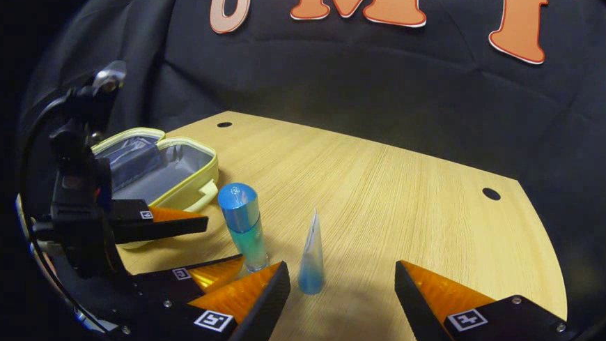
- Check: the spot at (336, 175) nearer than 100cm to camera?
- Yes.
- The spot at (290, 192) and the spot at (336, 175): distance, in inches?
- 4.5in.
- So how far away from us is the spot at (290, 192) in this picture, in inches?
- 16.9in.
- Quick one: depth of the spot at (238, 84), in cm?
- 75.2cm.
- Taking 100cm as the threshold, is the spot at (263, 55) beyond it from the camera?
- No.
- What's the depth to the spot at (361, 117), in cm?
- 60.7cm.
